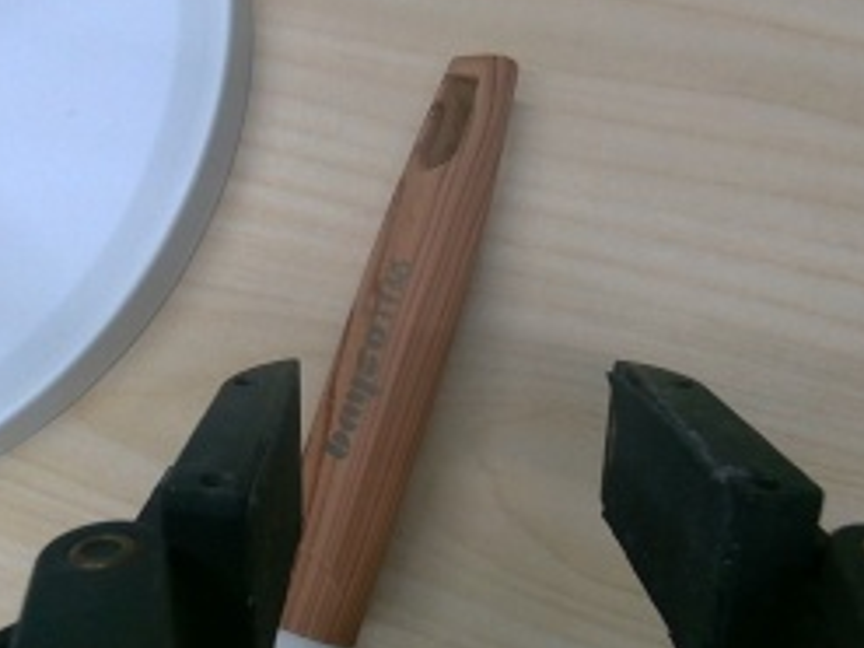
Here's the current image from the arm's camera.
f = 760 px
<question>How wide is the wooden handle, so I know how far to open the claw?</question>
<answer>0.7 inches.</answer>
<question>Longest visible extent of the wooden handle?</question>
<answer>4.5 inches.</answer>
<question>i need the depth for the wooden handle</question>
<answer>5.4 inches.</answer>
